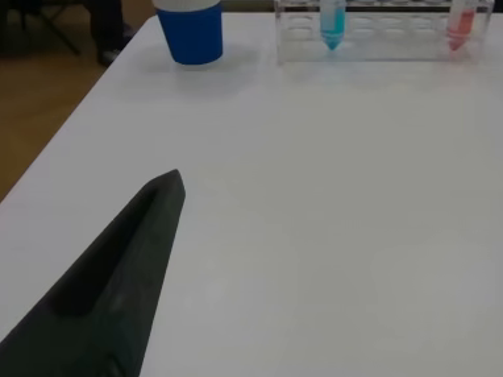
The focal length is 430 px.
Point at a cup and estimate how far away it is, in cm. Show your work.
Pixel: (196, 4)
Opposite edges: (158, 17), (220, 15)
Apparent span = sqrt((220 - 158)**2 + (17 - 15)**2) = 62 px
Actual span ~ 6.4 cm
Distance from the camera = focal length * actual span / apparent span = 430 * 6.4 / 62 = 44.4 cm
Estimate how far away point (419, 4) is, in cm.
47.4
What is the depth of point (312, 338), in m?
0.240
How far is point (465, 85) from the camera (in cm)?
46.0
